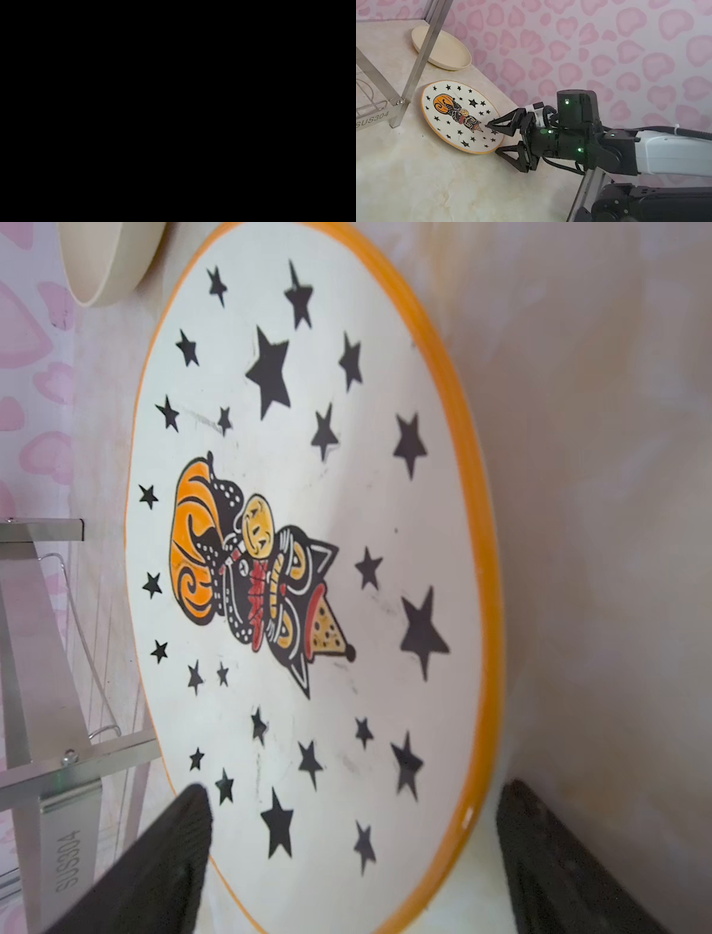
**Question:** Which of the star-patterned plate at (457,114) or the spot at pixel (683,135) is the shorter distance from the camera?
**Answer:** The spot at pixel (683,135).

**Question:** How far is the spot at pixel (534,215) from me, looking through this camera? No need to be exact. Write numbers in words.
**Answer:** Fifty-nine centimetres.

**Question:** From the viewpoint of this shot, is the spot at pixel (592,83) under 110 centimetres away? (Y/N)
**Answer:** Y.

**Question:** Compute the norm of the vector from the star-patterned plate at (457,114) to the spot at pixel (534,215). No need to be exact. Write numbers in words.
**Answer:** Twenty-six centimetres.

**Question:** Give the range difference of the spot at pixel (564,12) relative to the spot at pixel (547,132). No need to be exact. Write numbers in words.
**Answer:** Twenty-five centimetres.

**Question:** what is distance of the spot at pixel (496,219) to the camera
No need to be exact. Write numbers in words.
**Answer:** Fifty-two centimetres.

